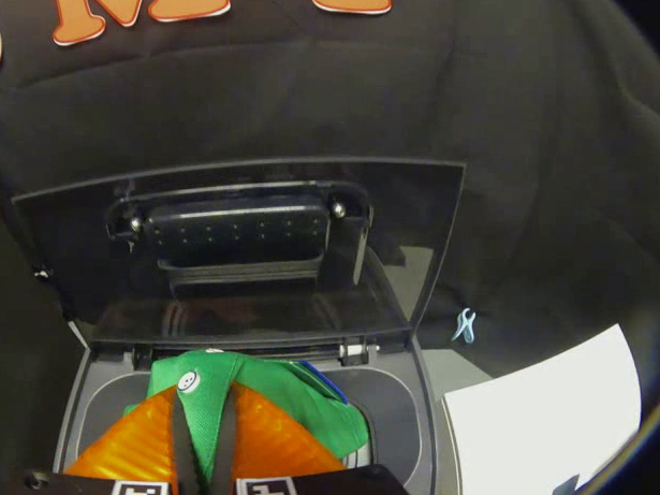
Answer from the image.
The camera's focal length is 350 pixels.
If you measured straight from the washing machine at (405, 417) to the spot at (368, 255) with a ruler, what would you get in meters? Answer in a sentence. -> A string stretched from the washing machine at (405, 417) to the spot at (368, 255) would measure 0.210m.
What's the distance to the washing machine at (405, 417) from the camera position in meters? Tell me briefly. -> The depth of the washing machine at (405, 417) is 0.335m.
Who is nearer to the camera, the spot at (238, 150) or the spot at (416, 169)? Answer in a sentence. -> Between the spot at (238, 150) and the spot at (416, 169), the one that comes first in depth is the spot at (416, 169).
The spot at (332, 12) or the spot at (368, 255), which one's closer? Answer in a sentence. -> Weighing the spot at (368, 255) against the spot at (332, 12) for camera distance, the nearer is the spot at (368, 255).
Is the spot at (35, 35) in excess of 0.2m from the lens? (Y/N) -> Y.
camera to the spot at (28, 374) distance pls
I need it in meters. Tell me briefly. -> The spot at (28, 374) appears at a camera distance of 0.229m.
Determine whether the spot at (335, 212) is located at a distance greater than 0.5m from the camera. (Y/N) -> N.
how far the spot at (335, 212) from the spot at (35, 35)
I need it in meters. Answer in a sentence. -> The actual distance between the spot at (335, 212) and the spot at (35, 35) is close to 0.761m.
